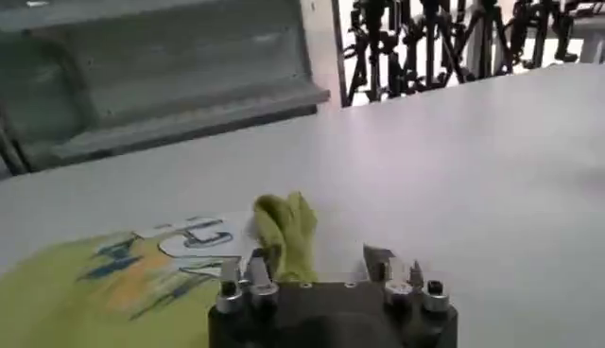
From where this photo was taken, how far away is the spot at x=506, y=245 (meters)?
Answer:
0.22 m
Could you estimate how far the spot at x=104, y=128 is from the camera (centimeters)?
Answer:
112 cm
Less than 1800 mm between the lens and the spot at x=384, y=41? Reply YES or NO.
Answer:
YES
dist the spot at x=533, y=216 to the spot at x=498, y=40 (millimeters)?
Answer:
1404 mm
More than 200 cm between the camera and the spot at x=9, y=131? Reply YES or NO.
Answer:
NO
